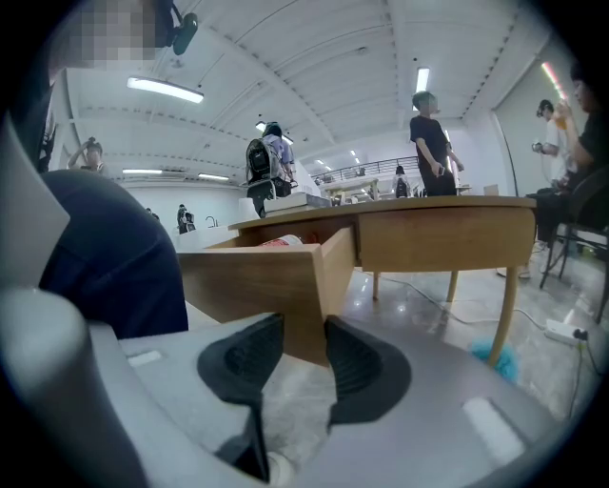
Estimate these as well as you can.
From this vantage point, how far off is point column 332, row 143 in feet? about 12.2 ft
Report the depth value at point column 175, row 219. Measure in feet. about 12.7 ft
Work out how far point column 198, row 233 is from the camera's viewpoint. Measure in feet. about 6.4 ft
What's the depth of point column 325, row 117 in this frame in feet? about 9.1 ft
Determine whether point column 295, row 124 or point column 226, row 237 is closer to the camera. point column 226, row 237
